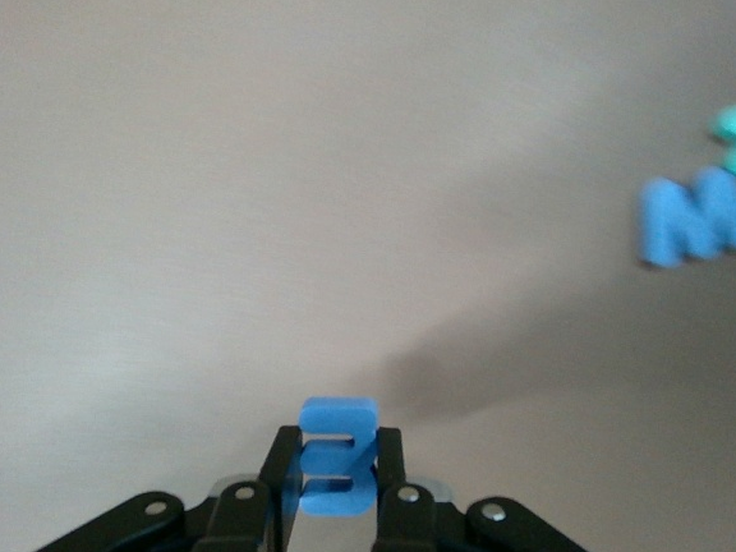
What distance is pixel (731, 398) from the camera at?
19.5 centimeters from the camera.
What's the depth of pixel (690, 472) in this frame?
It's roughly 19.7 centimeters from the lens.
In terms of distance to the camera, which is greater: pixel (396, 548) or pixel (363, 187)?
Probably pixel (363, 187).
